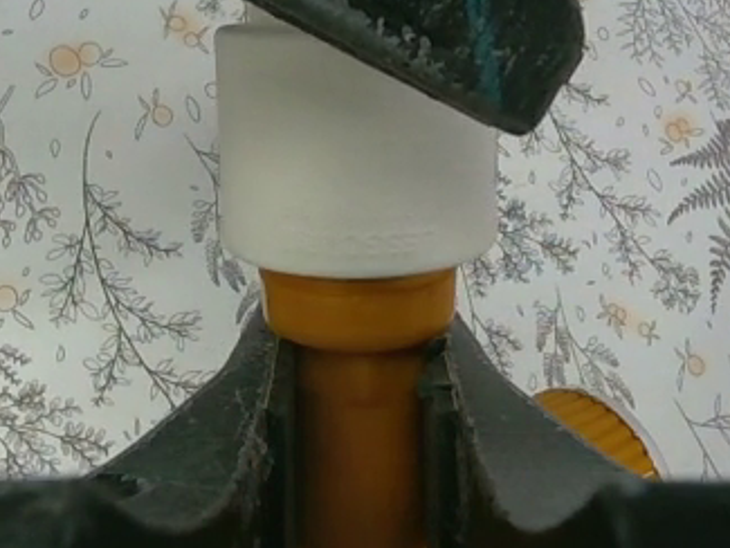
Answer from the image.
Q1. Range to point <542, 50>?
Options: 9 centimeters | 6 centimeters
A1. 9 centimeters

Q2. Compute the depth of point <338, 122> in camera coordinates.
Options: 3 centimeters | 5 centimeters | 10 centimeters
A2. 10 centimeters

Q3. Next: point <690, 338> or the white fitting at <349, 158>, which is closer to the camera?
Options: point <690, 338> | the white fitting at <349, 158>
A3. the white fitting at <349, 158>

